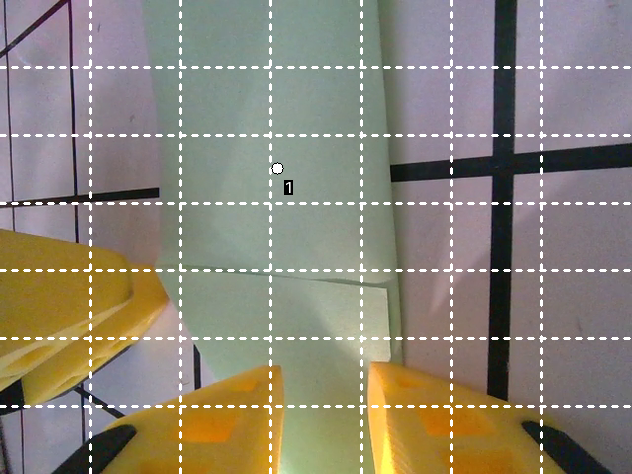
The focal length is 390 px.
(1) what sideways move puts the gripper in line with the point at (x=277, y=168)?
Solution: 13 mm left
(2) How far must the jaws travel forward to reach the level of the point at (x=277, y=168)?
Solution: 41 mm
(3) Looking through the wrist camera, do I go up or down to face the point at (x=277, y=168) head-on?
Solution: up
